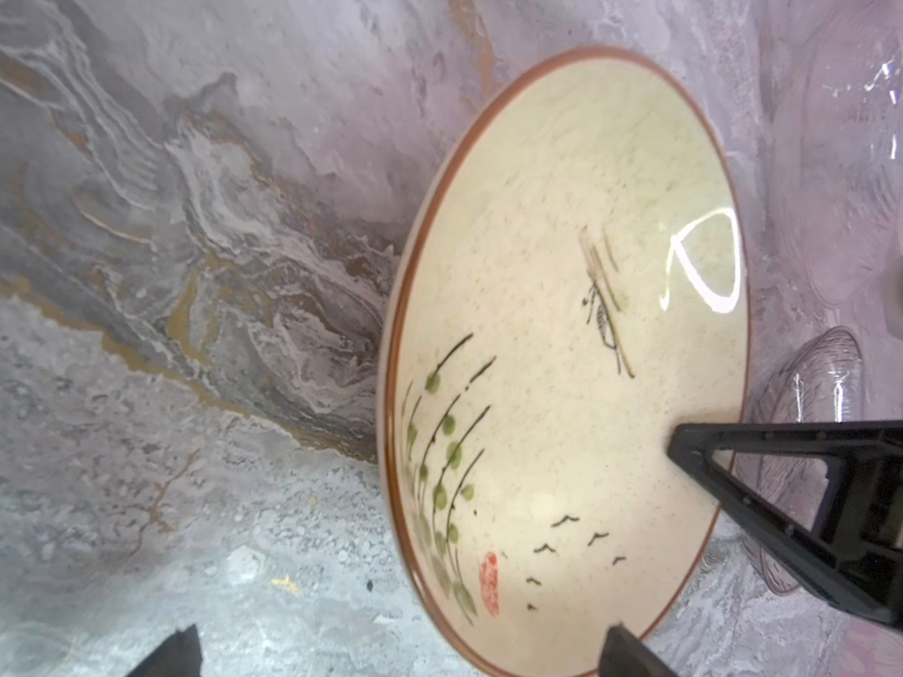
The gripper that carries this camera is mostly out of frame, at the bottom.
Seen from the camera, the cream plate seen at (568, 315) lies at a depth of 6 inches.
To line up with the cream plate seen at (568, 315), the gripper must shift right.
